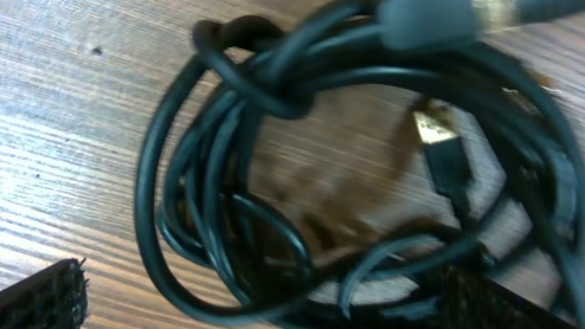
At what distance from the camera does the spot at pixel [374, 198] appear? -> About 16.7cm
The small plug @ [442, 142] — depth? -> About 14.2cm
Compare the depth of the spot at pixel [397, 199] and the larger connector @ [448, 12]; which is closer to the camera? -> The larger connector @ [448, 12]
